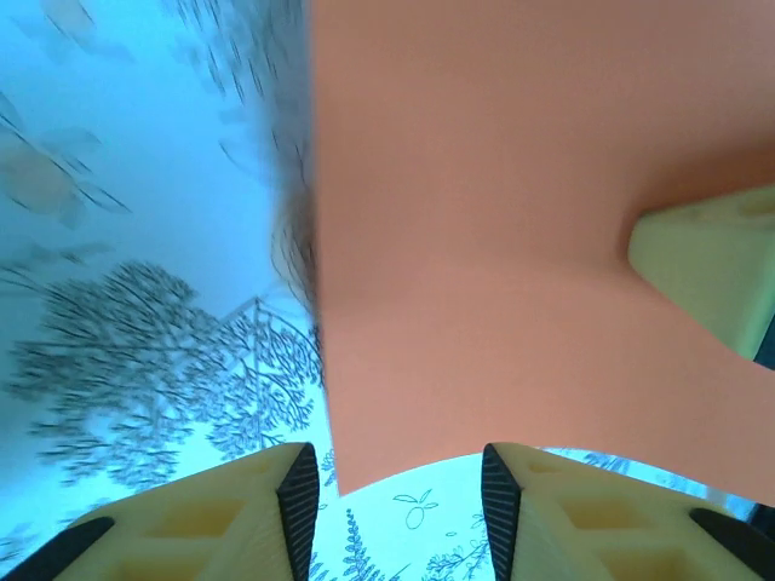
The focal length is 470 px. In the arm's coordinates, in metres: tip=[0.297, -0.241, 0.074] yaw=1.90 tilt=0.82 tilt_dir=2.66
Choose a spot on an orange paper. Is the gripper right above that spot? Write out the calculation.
Orange paper: pixel (499, 136)
Where the gripper would land: (275, 418)
Error right in the image ≈ 0.045 m
Error up in the image ≈ 0.082 m
Image right, in the arm's axes = (cos(yaw), sin(yaw)) = (cos(1.90), sin(1.90)) = (-0.323, 0.946)
Image up, in the arm's axes = (-sin(yaw), cos(yaw)) = (-0.946, -0.323)
Move = error right · image right + error up · image up = 0.045 · (-0.323, 0.946) + 0.082 · (-0.946, -0.323) = (-0.092, 0.016) m
Goal = tip + move = (0.297, -0.241) + (-0.092, 0.016) = (0.205, -0.225) m
Length of the move = √((-0.092)² + 0.016²) = 0.093 m
Lined up (within 0.02 m)? 0.093 ≥ 0.02, so no
